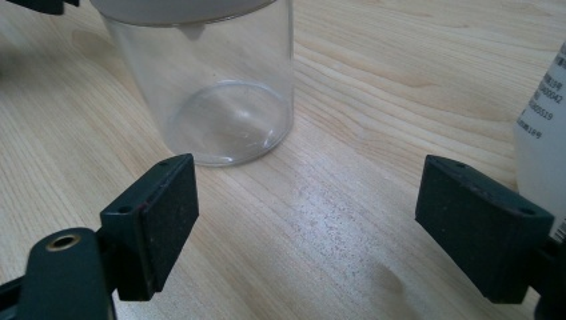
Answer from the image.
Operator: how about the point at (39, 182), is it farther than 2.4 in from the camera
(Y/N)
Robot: Y
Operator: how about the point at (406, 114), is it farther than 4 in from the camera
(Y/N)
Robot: Y
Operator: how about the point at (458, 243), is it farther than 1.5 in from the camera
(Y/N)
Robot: Y
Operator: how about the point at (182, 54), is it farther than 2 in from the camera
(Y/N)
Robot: Y
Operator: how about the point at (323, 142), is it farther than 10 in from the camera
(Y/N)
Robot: N
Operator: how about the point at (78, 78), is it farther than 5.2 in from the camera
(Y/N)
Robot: Y
